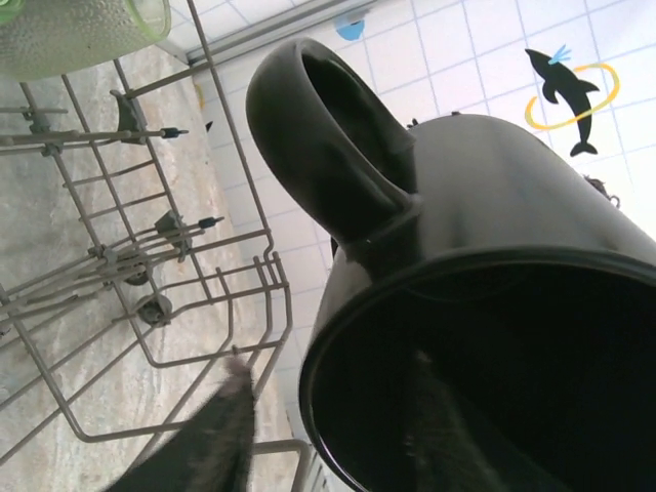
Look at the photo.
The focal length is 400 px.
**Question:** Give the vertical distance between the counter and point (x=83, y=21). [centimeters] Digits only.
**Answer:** 11.9

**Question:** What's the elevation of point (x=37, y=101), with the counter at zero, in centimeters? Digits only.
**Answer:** 0.0

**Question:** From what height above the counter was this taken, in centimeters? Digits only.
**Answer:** 28.4

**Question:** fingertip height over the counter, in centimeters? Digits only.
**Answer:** 25.6

